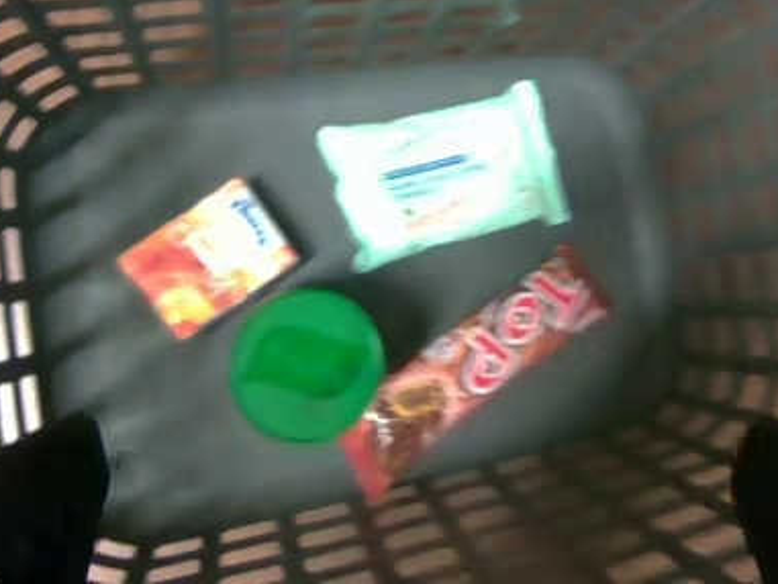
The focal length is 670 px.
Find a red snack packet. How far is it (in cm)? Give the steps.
Position in the image: (521, 327)
Edge pixels: (351, 462), (587, 274)
Size in pixels = √((587 - 351)² + (462 - 274)²) = 302 px
True size ≈ 17.2 cm
Distance = focal length · true size / size in pixels = 670 · 17.2 / 302 = 38.2 cm
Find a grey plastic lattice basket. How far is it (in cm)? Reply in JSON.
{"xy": [54, 15], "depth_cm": 26.2}
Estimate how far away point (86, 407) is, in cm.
33.6
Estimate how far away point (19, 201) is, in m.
0.325
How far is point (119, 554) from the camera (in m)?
0.308
